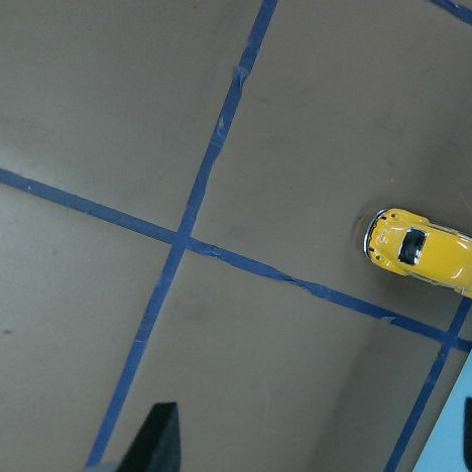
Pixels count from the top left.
- left/right + up/down from the gripper axis to the car
(in centimeters) Round it. Spell it out.
- Eight centimetres right, three centimetres up.
- How far must the jaws travel forward to reach the level of the car (centimeters)? Round it. Spell it out.
- Nineteen centimetres.
